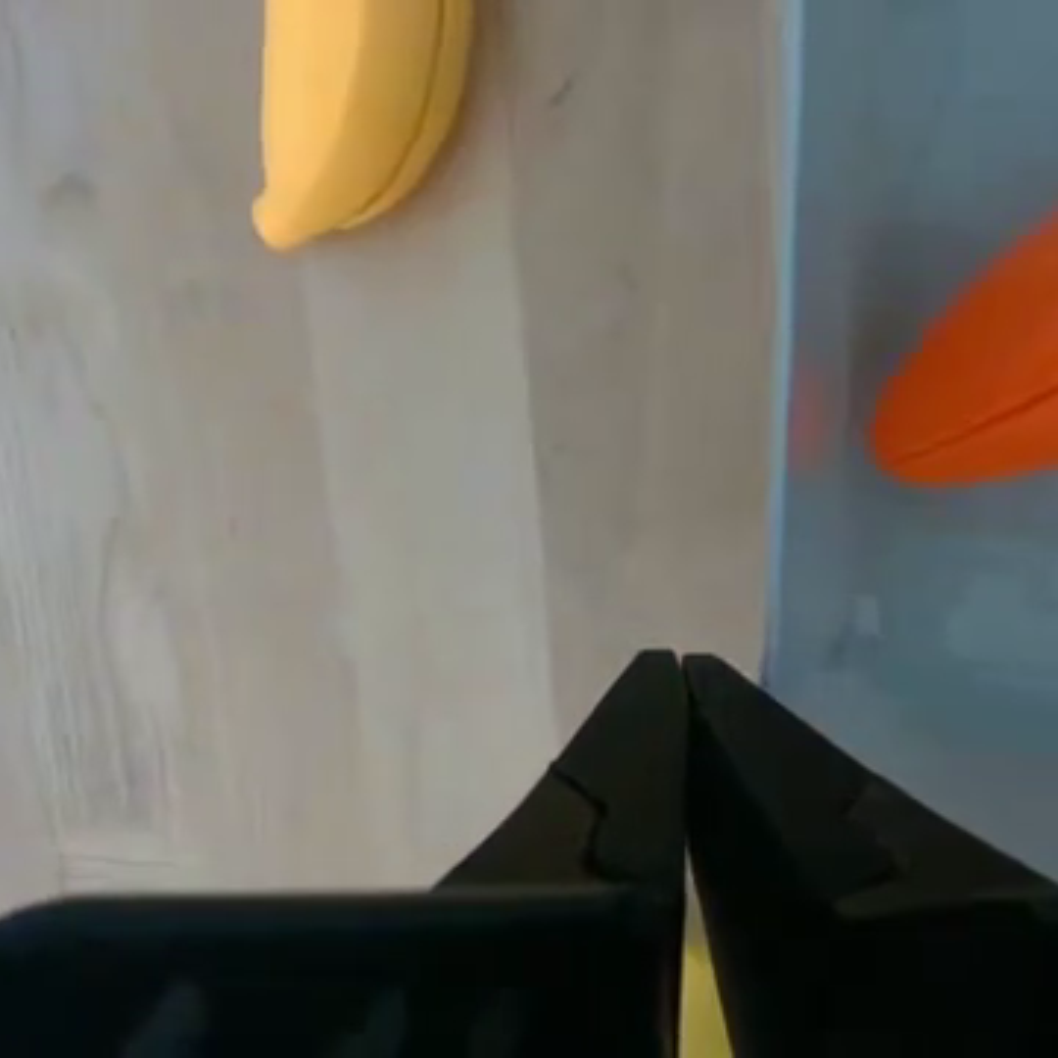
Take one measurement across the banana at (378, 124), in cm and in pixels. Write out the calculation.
True size ≈ 3.3 cm
Edges: (260, 124), (456, 124)
Size in the image = 456 - 260 = 196 px
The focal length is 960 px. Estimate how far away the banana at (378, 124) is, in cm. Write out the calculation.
Depth = focal length · true size / size in the image = 960 · 3.3 / 196 = 16.2 cm
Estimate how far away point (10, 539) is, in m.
0.225
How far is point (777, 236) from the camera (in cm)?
16.5
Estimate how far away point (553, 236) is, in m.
0.175
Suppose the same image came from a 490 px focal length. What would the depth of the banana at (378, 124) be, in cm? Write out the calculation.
Depth = focal length · true size / size in the image = 490 · 3.3 / 196 = 8.2 cm
